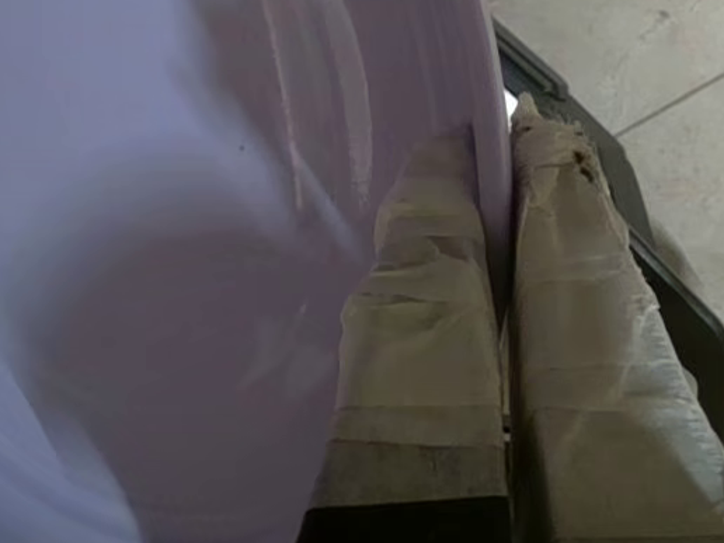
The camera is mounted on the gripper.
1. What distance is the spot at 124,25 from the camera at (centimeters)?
17.0 cm
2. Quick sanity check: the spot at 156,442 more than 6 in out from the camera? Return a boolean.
true
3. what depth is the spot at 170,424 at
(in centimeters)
19.4 cm
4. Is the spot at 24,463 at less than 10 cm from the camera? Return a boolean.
false
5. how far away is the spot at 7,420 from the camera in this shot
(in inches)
8.0 in
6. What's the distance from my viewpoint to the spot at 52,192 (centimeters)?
18.9 cm
